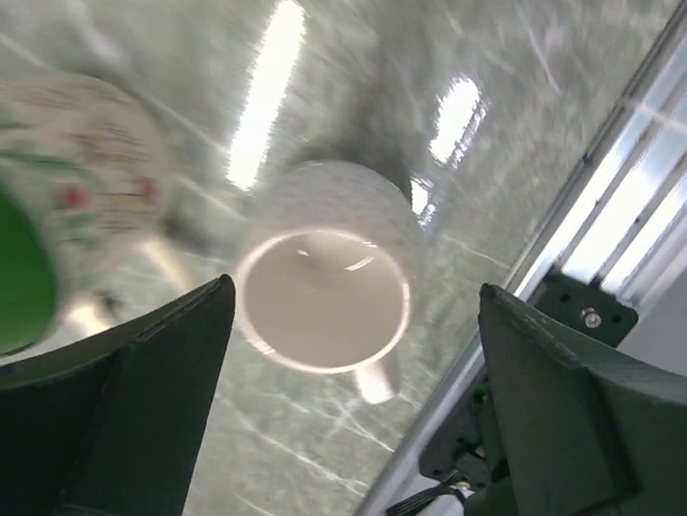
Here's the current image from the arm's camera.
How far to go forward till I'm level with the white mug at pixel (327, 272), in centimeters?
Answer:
It's 8.8 cm.
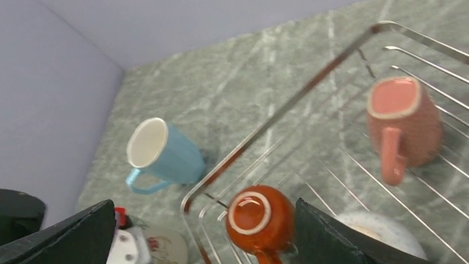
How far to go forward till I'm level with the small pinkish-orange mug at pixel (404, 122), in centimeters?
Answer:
It's 13.1 cm.
